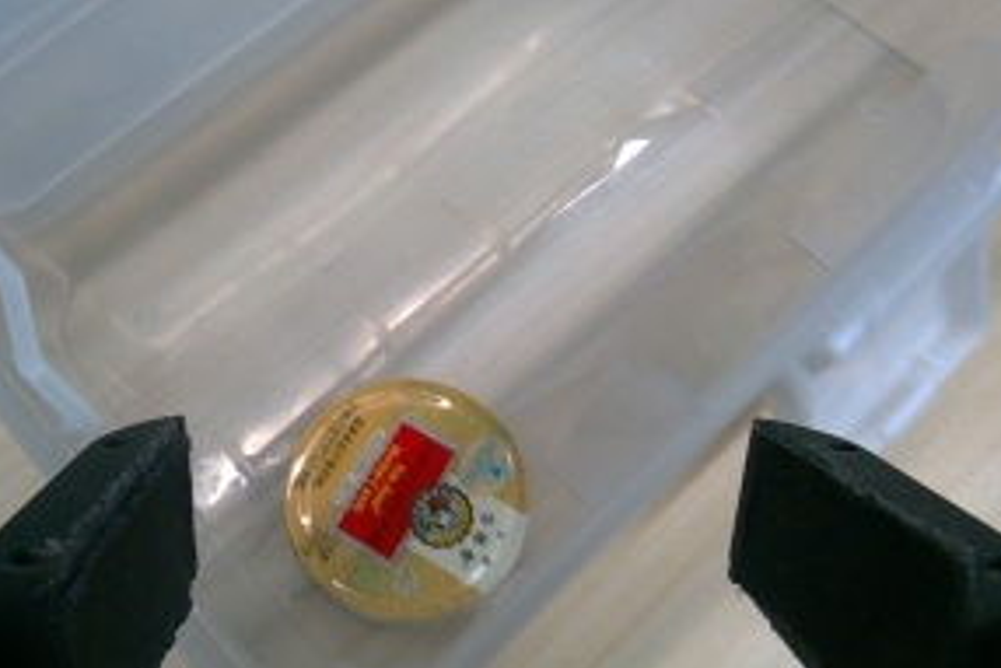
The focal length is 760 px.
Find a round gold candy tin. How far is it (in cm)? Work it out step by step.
Pixel: (407, 487)
Endpoints: (288, 501), (526, 501)
Size in pixels = 526 - 288 = 238 px
True size ≈ 6.7 cm
Depth = focal length * true size / size in pixels = 760 * 6.7 / 238 = 21.4 cm
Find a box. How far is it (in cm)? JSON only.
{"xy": [617, 211], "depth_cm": 27.0}
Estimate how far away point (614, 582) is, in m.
0.23
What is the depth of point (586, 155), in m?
0.28
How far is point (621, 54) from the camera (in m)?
0.29
